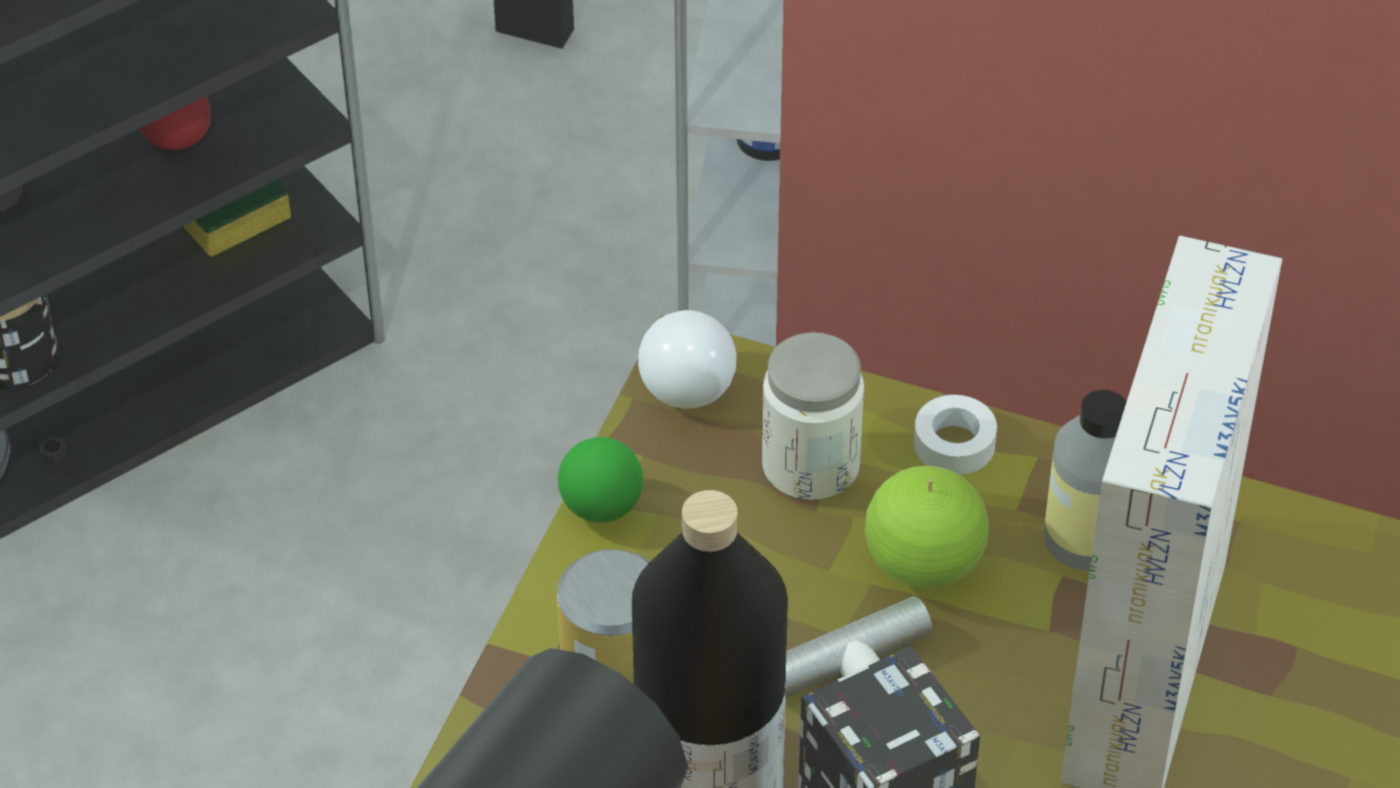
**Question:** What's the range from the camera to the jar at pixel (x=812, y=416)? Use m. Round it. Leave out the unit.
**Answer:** 2.1

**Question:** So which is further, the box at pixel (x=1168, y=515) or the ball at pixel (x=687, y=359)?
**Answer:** ball

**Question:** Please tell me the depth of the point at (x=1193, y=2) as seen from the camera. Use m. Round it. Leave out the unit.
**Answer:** 2.3

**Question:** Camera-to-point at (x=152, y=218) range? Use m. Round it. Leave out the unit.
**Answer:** 3.2

